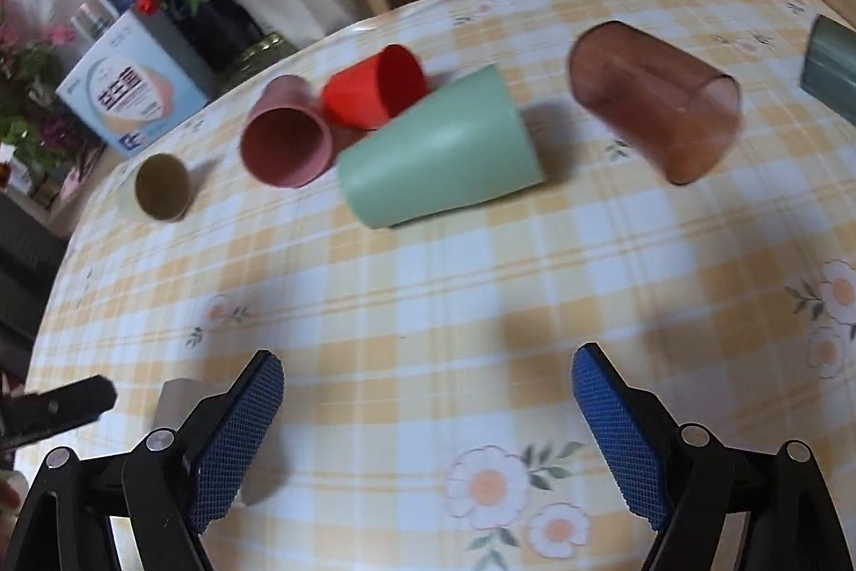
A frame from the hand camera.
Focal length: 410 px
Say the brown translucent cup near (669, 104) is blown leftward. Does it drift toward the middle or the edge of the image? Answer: the middle
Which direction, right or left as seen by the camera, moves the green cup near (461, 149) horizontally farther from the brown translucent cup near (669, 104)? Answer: left
